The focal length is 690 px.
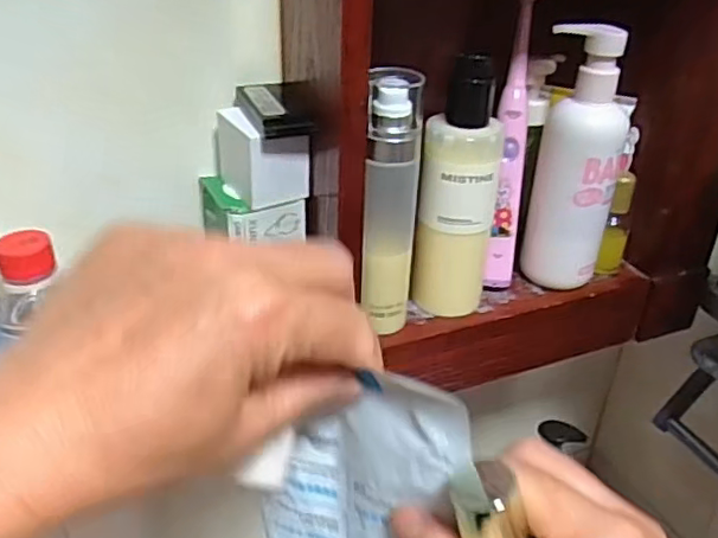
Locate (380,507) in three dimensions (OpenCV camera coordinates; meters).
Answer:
(0.009, 0.097, 0.281)

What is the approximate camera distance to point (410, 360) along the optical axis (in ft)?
1.533

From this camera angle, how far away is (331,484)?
299 mm

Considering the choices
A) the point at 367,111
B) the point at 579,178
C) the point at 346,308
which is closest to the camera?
the point at 346,308

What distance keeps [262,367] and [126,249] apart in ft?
0.207

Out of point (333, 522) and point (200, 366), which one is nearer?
point (200, 366)

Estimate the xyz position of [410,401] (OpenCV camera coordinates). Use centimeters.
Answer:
(1.9, 4.9, 25.6)

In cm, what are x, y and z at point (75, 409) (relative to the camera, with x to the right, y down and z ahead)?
(-7.9, 3.9, 19.2)

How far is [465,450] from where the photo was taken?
248 millimetres

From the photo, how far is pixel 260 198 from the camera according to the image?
435 mm

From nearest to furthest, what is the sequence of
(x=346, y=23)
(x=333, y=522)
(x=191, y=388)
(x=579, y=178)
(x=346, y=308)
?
(x=191, y=388) → (x=346, y=308) → (x=333, y=522) → (x=346, y=23) → (x=579, y=178)

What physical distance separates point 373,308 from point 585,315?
0.184 m

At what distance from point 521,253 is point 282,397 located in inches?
13.10

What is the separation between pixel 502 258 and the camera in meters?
0.515

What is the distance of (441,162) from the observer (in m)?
0.437

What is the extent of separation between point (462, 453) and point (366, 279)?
21.5cm

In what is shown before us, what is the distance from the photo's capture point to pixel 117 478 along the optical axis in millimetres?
193

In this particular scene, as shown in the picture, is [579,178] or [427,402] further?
[579,178]

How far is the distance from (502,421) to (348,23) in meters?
0.602

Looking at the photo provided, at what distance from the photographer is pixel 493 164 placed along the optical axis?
17.30 inches

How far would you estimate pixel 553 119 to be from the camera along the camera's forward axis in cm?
48.1

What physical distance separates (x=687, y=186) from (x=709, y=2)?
0.422ft
